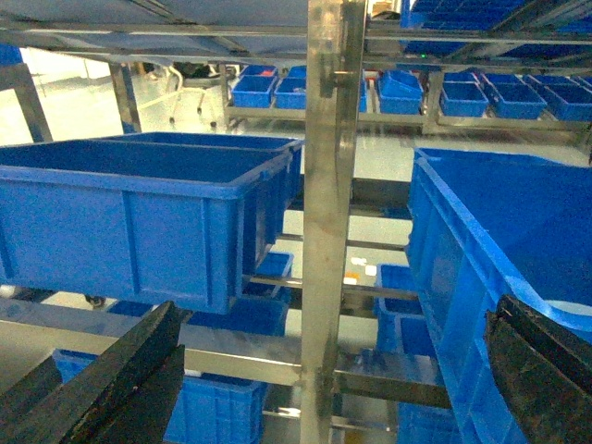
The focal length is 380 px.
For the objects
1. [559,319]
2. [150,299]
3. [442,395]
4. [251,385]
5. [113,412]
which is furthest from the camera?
[251,385]

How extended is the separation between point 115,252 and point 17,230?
139 mm

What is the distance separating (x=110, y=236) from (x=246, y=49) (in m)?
0.430

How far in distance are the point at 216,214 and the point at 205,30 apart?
27.4 centimetres

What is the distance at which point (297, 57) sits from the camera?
77.5cm

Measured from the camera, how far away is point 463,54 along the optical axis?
730mm

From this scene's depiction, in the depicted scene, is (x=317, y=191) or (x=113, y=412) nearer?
(x=113, y=412)

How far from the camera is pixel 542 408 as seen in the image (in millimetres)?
79

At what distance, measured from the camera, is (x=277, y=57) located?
30.37 inches

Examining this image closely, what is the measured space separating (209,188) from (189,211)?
0.043 meters

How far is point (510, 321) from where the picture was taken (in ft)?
0.299

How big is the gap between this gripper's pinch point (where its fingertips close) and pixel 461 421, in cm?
29.6

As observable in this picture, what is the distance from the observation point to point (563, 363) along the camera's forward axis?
7.8cm

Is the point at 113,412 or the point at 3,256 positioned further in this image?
the point at 3,256

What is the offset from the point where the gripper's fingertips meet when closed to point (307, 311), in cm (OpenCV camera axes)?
(-0.6, 5.8, 27.4)

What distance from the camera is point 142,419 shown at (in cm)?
8.3

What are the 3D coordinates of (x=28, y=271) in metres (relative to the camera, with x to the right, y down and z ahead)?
(-0.376, 0.055, 0.506)

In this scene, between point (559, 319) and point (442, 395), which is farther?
point (442, 395)

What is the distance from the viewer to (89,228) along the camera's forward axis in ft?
1.522

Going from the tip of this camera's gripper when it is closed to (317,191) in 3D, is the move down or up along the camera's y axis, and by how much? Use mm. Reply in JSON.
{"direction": "up", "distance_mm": 55}

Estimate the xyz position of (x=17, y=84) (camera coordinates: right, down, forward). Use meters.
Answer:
(-0.786, -0.400, 1.018)

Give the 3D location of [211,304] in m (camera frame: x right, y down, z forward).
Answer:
(-0.119, 0.094, 0.474)

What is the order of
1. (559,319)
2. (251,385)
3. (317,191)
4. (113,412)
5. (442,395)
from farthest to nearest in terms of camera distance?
(251,385) > (442,395) > (317,191) > (559,319) > (113,412)

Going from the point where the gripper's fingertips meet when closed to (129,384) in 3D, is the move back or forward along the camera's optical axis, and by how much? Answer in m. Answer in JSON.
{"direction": "back", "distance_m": 0.022}

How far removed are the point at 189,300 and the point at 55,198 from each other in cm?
20.5

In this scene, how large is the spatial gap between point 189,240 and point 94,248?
13.2 centimetres

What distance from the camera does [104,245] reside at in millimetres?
468
